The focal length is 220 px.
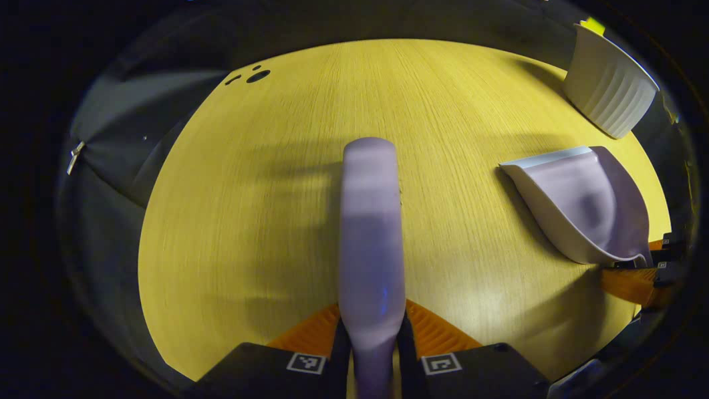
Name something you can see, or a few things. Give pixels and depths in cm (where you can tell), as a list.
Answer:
- white ribbed garbage bin (609, 86)
- pale lilac small broom (372, 229): 11.5 cm
- dustpan (579, 202)
- yellow wooden table (244, 229): 17.8 cm

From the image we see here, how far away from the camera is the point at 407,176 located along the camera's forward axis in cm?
17.9

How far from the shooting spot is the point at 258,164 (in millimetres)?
210

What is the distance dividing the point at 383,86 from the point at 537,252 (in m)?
0.277

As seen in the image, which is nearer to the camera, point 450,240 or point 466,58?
point 450,240

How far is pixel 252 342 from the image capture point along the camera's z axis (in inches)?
5.01

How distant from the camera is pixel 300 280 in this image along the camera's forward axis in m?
0.151

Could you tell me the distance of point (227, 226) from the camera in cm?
18.2

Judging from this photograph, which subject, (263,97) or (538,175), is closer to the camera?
(538,175)

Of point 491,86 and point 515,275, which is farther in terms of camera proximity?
point 491,86

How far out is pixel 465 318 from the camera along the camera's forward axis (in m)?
0.119

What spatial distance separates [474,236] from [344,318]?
0.388ft

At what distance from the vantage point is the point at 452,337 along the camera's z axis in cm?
7.7

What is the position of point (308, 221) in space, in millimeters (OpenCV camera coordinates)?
(-38, 20, 172)

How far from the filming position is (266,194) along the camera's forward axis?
0.627 ft

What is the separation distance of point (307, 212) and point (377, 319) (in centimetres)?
11.3

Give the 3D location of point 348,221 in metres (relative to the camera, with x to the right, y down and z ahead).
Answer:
(-0.003, 0.014, 0.120)

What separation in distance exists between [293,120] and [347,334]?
24.5cm
